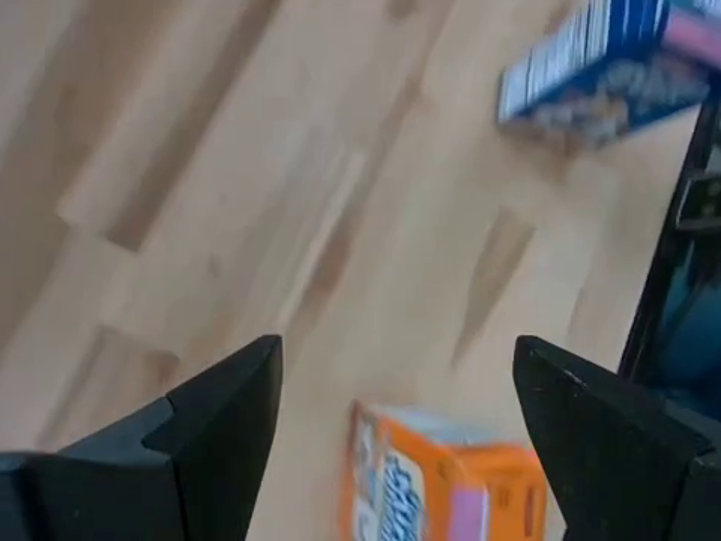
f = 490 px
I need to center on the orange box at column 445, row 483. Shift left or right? right
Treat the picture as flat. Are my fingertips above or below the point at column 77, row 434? above
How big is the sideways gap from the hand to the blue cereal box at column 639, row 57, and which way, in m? 0.12 right
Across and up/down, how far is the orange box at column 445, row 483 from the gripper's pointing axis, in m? 0.02 right / 0.08 down
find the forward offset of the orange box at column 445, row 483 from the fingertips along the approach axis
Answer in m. 0.04
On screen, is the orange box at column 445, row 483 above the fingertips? no
